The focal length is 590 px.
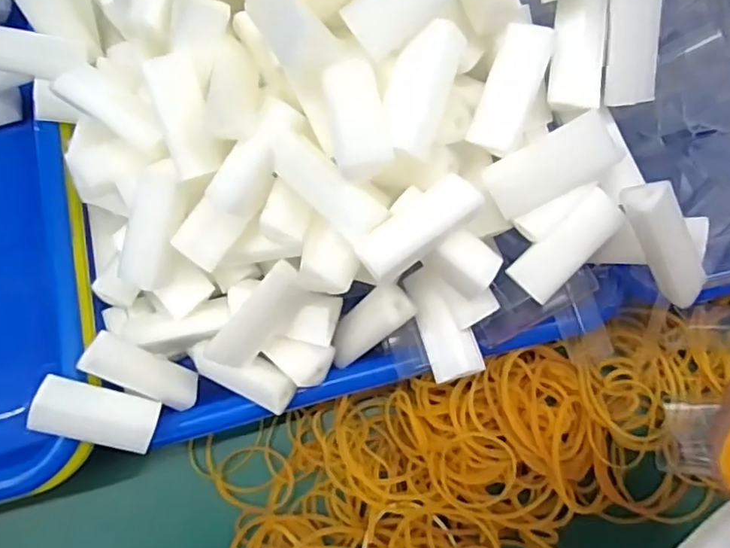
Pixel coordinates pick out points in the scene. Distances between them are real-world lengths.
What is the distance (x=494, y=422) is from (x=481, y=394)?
0.041 feet

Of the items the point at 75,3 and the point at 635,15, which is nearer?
the point at 635,15

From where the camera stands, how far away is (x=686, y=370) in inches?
10.68

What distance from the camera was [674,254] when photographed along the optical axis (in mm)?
203

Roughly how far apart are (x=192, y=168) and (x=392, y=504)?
0.159 m

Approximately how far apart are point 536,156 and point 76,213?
206mm

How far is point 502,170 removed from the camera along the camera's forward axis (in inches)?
8.15

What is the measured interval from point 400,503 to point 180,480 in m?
0.107

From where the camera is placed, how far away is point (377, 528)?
0.255 meters

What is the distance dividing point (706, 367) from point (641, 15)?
0.161 m

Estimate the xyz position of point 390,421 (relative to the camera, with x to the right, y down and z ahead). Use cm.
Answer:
(1.2, 6.5, 26.7)

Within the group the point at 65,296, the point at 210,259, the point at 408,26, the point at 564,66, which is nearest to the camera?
the point at 408,26

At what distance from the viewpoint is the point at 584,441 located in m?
0.259

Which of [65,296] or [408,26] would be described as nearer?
[408,26]

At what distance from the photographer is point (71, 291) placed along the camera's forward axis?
26.0 cm

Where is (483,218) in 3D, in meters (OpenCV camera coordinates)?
(0.047, -0.022, 0.224)

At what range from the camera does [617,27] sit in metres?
0.203

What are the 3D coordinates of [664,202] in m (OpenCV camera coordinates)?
(0.103, -0.025, 0.196)

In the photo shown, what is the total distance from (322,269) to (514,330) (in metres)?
0.104

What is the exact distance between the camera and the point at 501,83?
0.666ft

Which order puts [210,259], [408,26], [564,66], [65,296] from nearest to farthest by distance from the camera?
[408,26]
[564,66]
[210,259]
[65,296]

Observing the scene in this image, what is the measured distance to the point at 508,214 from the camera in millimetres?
212

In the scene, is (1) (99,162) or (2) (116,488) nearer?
(1) (99,162)
